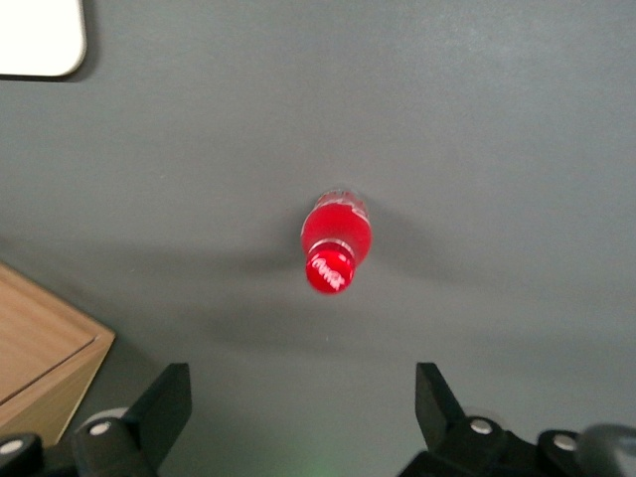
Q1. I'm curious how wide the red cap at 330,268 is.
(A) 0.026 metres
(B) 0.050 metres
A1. (A) 0.026 metres

